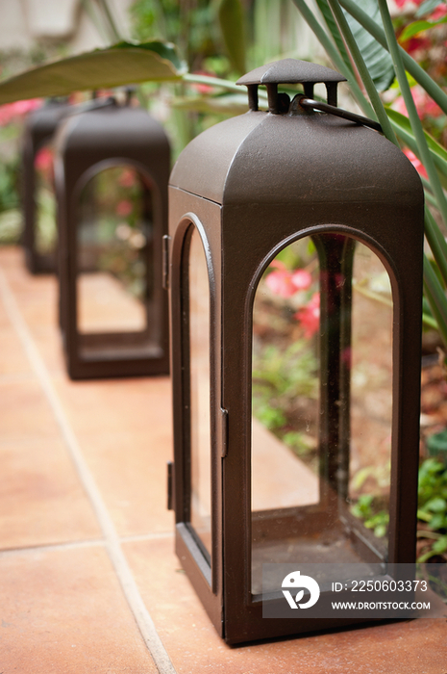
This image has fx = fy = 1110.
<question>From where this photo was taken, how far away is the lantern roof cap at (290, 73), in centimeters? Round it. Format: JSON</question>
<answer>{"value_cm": 69}</answer>
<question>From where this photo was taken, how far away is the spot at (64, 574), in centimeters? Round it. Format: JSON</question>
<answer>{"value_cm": 83}</answer>
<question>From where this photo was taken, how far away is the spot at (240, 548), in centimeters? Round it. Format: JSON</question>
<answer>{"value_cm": 71}</answer>
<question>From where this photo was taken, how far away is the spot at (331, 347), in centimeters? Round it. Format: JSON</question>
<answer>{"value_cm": 78}</answer>
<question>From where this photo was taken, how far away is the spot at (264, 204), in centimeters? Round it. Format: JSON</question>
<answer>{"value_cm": 67}</answer>
